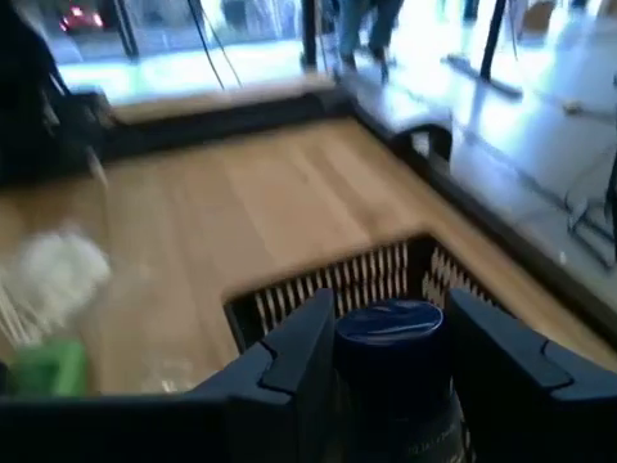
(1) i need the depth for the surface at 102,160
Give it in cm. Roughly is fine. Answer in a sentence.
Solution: The surface at 102,160 lies at roughly 47 cm from the camera.
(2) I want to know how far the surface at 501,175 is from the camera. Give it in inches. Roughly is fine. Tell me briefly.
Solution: The depth of the surface at 501,175 is 76 in.
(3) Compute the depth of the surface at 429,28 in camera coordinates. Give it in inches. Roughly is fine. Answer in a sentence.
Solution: From the viewpoint of this photo, the surface at 429,28 is 139 in away.
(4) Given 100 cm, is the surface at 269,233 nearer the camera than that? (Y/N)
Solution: Y
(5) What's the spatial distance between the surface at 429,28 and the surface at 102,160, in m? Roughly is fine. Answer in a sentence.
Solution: In the real scene, the surface at 429,28 and the surface at 102,160 are separated by 3.71 m, point to point.
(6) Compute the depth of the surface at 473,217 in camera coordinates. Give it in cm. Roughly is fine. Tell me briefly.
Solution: The surface at 473,217 sits 38 cm from the camera.
